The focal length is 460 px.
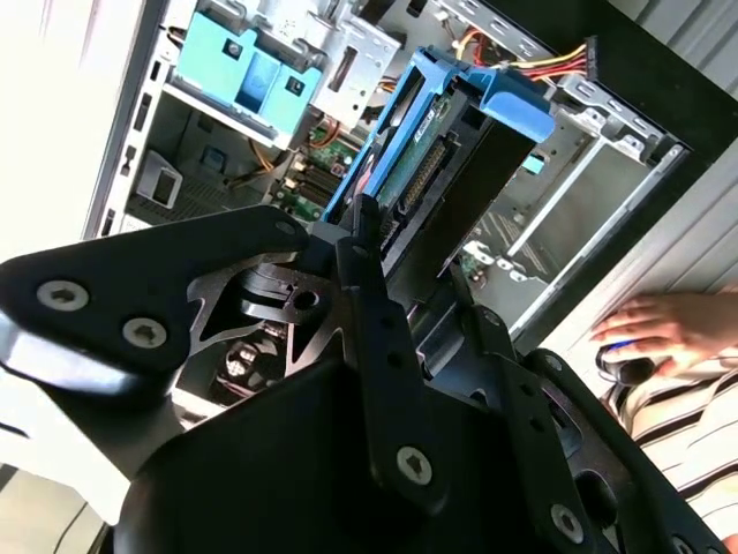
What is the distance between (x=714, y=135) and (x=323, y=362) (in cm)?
32.6

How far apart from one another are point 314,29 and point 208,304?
236mm

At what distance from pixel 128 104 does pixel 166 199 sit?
0.235 feet

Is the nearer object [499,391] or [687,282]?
[499,391]

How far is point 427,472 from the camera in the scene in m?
0.066

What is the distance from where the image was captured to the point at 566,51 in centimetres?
26.9

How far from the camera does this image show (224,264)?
9.1cm

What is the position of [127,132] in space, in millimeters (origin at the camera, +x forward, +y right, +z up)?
(304, -162, 96)

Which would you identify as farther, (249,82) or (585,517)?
(249,82)

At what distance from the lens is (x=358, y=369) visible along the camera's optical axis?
79 millimetres

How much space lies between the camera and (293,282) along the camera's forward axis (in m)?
0.117

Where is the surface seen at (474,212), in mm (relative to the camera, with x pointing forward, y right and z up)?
(137, 32, 19)

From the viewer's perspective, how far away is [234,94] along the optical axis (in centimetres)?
28.9

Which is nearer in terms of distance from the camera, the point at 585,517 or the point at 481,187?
the point at 585,517

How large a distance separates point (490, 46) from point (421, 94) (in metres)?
0.168

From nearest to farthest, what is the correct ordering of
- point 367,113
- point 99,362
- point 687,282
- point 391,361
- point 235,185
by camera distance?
point 99,362
point 391,361
point 367,113
point 235,185
point 687,282

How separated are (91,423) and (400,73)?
1.420 ft

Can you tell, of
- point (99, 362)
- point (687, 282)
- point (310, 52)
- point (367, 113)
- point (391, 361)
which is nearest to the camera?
point (99, 362)

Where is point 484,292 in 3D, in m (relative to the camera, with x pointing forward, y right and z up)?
(0.499, 0.128, -0.020)

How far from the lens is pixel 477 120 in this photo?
0.417 ft

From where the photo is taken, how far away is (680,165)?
0.301 m

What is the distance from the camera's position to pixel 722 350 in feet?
1.726
